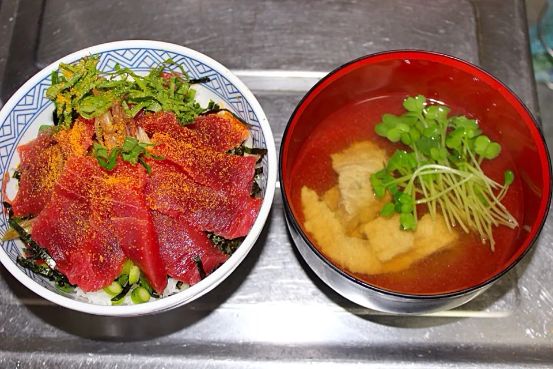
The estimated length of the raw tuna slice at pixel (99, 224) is 7.8 centimeters.
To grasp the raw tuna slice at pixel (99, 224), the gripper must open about 5.3 centimeters.
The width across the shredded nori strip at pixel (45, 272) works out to 0.5 centimeters.
